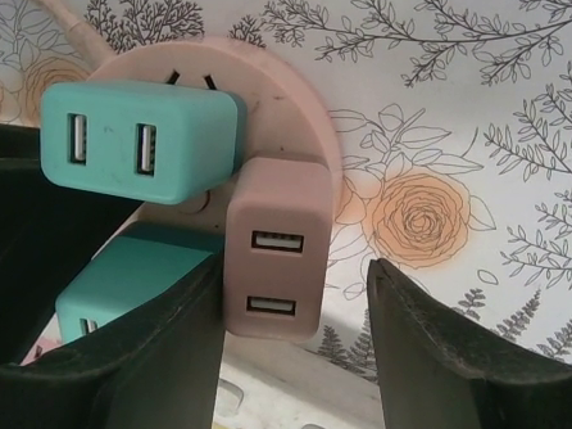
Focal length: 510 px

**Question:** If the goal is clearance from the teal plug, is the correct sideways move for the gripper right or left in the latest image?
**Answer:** right

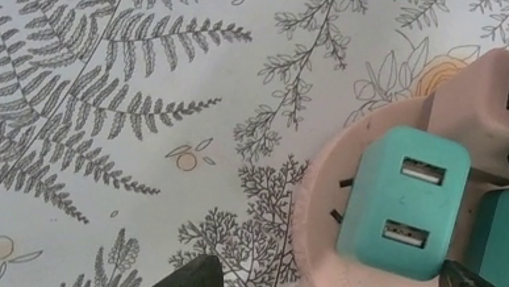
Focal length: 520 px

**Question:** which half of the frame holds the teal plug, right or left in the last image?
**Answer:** right

